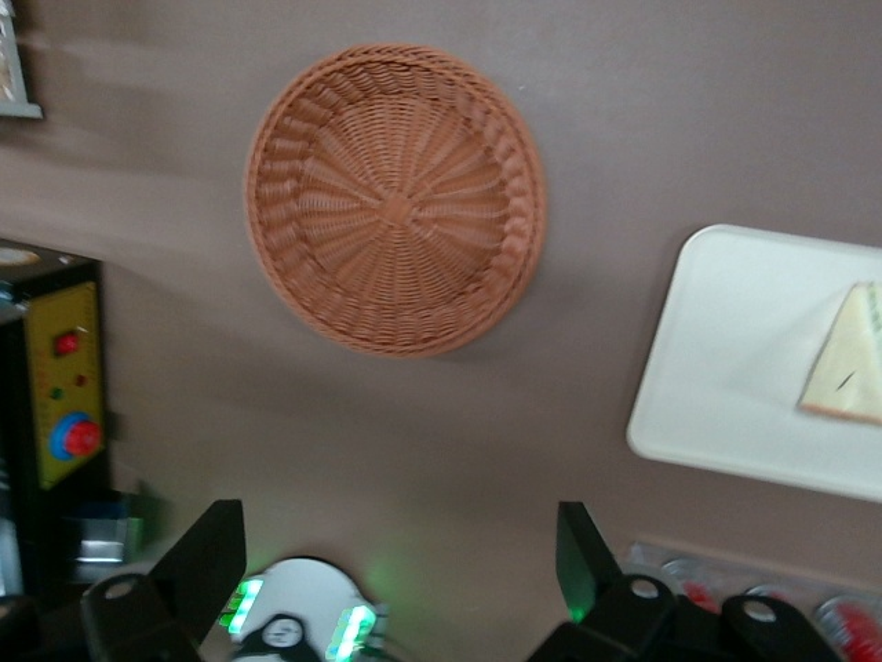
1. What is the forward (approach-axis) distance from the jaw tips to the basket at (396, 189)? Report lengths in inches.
Around 16.3 inches forward.
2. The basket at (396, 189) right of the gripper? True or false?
false
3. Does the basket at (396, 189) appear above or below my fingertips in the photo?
The basket at (396, 189) appears above the fingertips in the photo.
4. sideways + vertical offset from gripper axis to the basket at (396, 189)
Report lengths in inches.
It's 1.4 inches left and 5.4 inches up in the gripper's frame.
